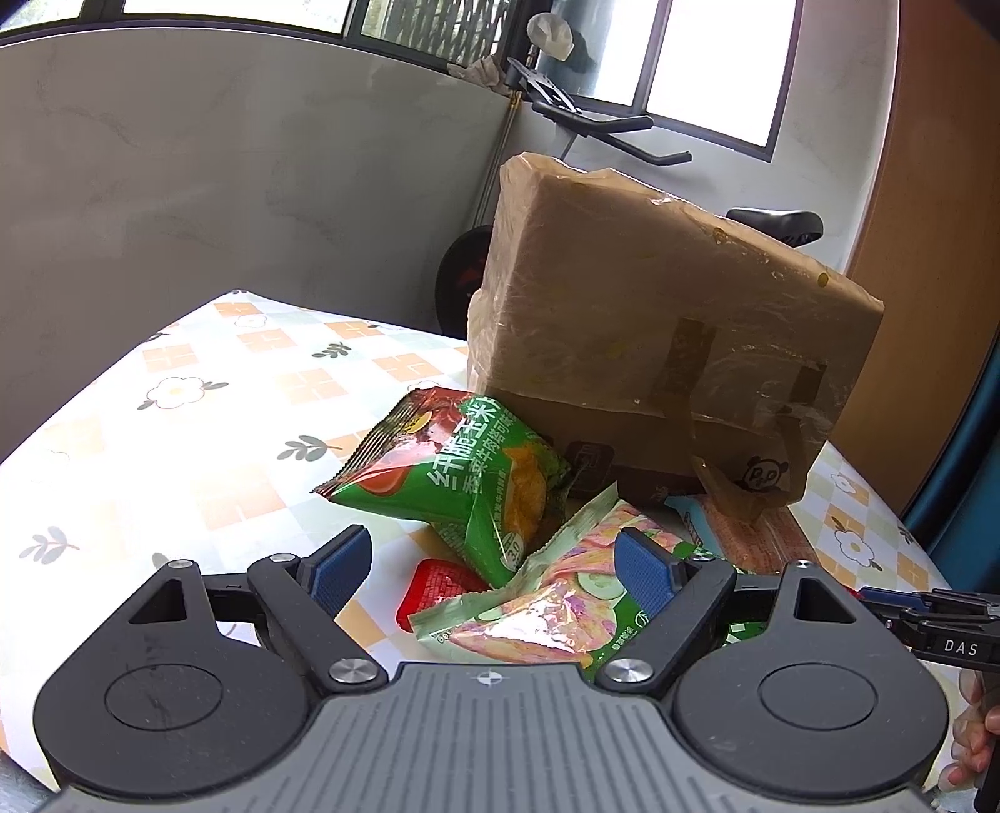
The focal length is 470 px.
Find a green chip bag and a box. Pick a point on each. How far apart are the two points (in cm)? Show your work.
Green chip bag: at (449, 461), depth ~ 23.8 cm
Box: at (679, 351), depth ~ 27.5 cm
Gap in the image plane ~ 15.2 cm
Depth gap = 27.5 - 23.8 = 3.7 cm
Total distance = sqrt(gap in the image plane**2 + depth gap**2) = sqrt(15.2**2 + 3.7**2) = 15.6 cm
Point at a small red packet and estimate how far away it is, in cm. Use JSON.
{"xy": [439, 580], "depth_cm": 23.5}
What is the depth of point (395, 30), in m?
1.070
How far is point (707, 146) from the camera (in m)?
1.096
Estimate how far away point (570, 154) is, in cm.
135.8
